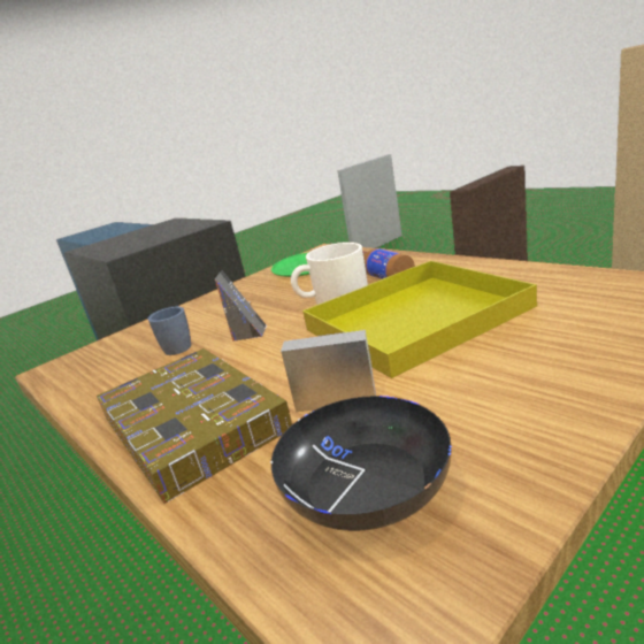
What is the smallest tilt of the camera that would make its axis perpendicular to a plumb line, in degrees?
23°.
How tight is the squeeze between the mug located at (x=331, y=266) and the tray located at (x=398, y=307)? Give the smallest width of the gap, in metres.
0.023 m.
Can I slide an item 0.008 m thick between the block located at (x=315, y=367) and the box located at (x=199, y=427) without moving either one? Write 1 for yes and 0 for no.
1
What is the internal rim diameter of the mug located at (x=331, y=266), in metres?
0.080 m.
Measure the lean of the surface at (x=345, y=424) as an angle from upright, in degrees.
37°.
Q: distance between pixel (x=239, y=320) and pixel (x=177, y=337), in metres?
0.091 m.
